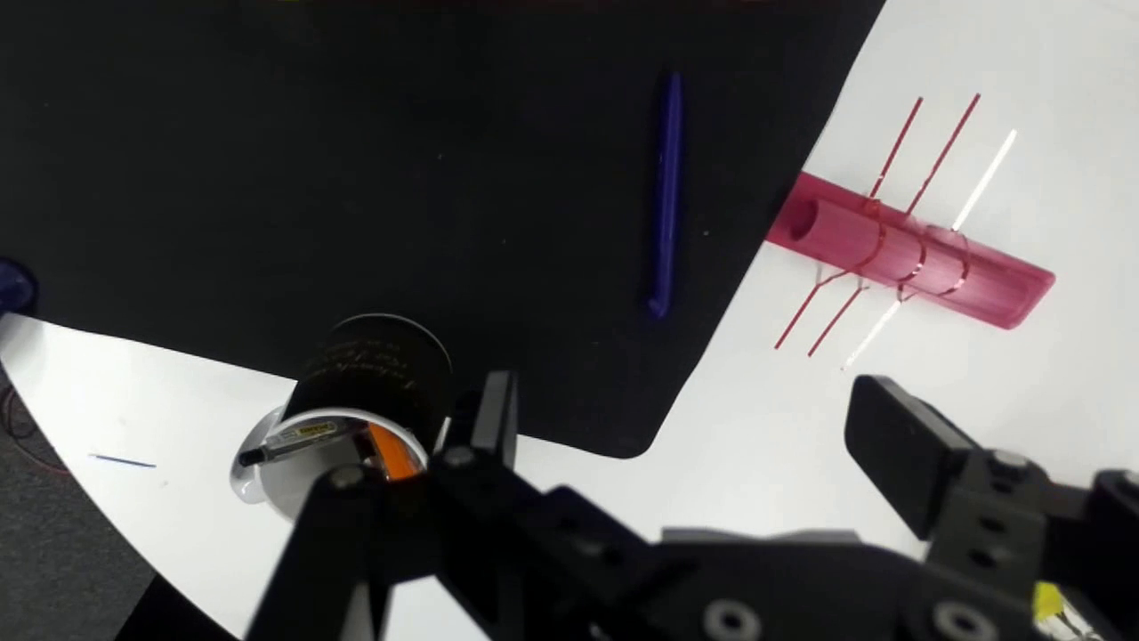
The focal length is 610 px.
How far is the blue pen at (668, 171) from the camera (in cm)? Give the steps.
Physical size ≈ 14.2 cm
Opposite edges: (658, 318), (675, 73)
Size in the image = √((675 - 658)² + (318 - 73)²) = 246 px
Distance from the camera = focal length × physical size / size in the image = 610 × 14.2 / 246 = 35.2 cm
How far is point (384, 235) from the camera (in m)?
0.35
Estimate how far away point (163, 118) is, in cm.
31.5
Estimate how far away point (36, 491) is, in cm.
139.5
